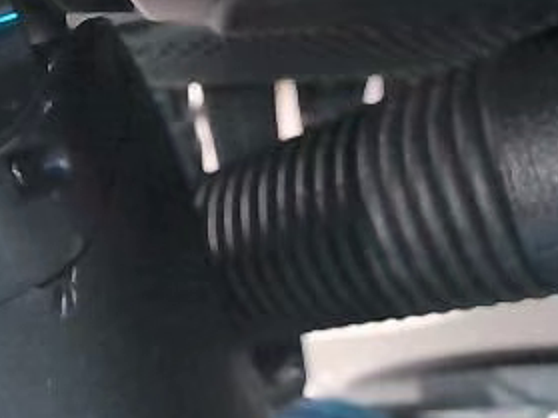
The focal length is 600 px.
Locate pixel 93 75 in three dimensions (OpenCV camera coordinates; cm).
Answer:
(-2.1, -1.5, 7.0)

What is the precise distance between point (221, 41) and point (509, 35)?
3.5cm

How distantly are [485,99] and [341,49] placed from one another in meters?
0.02

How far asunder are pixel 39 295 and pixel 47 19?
0.03 meters

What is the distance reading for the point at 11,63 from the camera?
0.06 metres

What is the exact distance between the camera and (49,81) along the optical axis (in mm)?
65

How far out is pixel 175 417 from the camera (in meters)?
0.08

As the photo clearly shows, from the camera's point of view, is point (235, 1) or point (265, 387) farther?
point (265, 387)

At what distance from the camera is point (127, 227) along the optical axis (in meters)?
0.07

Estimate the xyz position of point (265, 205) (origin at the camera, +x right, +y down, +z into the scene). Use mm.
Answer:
(-2, 0, 84)

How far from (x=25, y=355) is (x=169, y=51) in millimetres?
43

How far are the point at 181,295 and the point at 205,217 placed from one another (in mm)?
12

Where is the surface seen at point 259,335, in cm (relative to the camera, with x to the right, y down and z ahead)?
(-0.3, 1.9, 9.1)

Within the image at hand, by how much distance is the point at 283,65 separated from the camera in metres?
0.09

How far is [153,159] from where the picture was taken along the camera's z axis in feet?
0.26

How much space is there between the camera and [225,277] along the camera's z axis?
8.7 centimetres

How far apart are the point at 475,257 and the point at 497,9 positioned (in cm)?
2.8

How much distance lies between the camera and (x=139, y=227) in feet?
0.25

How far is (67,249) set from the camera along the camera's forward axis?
68 mm
